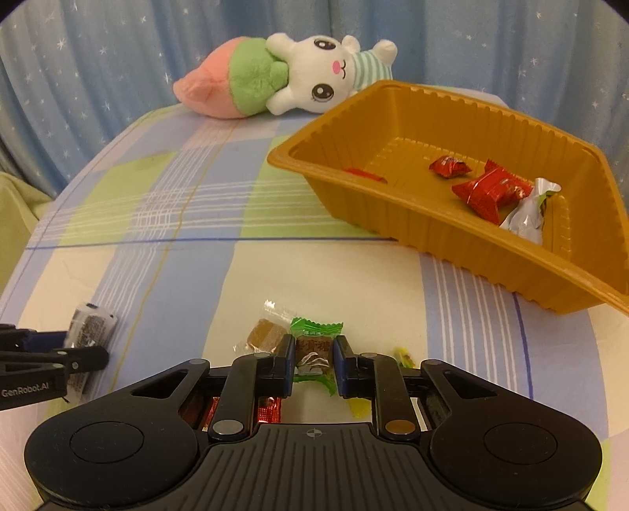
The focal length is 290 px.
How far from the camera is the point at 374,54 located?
0.336 m

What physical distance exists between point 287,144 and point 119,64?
714 millimetres

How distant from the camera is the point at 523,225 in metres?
0.186

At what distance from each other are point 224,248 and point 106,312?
0.122 metres

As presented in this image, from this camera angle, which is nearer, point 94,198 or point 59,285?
point 59,285

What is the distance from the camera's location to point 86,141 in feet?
2.237

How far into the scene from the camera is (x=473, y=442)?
1.87 inches

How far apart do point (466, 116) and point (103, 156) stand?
61.6 centimetres

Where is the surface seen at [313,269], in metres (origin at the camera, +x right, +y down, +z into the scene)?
(0.000, -0.003, 0.217)

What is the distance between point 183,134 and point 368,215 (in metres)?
0.374

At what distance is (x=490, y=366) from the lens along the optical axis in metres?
0.155

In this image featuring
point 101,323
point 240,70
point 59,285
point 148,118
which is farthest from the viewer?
point 148,118

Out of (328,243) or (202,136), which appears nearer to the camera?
(328,243)

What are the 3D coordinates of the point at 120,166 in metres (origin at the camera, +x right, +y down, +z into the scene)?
(-0.317, -0.175, 0.388)

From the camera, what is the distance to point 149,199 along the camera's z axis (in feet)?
1.011

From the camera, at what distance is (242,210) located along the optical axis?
268 mm

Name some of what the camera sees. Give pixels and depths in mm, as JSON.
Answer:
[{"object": "green-wrapped candy", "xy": [316, 326], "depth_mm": 155}, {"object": "plush rabbit", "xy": [282, 78], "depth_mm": 340}, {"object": "orange tray", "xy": [393, 220], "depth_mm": 193}]

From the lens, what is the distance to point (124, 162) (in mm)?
394
